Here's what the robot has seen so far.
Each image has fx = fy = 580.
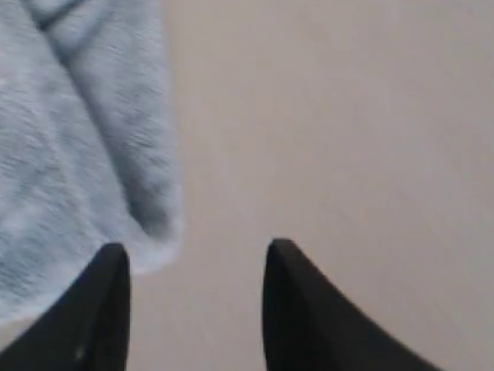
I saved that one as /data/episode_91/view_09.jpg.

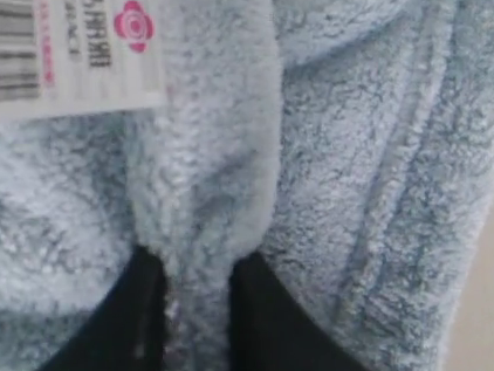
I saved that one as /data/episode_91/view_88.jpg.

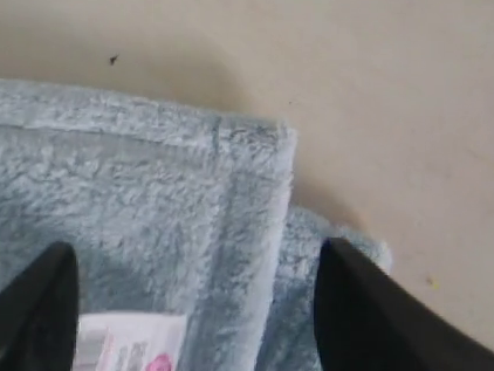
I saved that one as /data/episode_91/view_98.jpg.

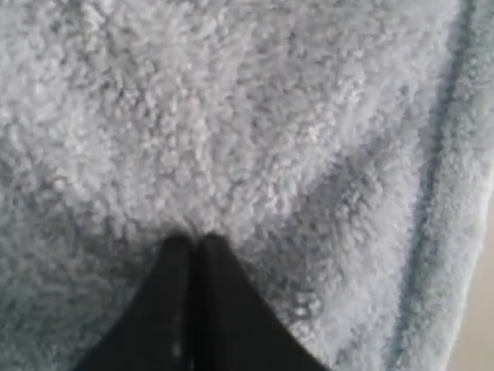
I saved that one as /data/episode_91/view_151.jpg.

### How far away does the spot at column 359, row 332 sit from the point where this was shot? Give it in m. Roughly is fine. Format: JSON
{"value_m": 0.13}

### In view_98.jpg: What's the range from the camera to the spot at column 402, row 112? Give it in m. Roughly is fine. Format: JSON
{"value_m": 0.19}

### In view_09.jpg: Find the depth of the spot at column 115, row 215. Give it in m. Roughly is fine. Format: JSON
{"value_m": 0.22}

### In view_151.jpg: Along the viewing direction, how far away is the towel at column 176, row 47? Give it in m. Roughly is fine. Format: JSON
{"value_m": 0.10}

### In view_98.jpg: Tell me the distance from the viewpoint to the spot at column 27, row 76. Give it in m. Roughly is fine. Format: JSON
{"value_m": 0.19}

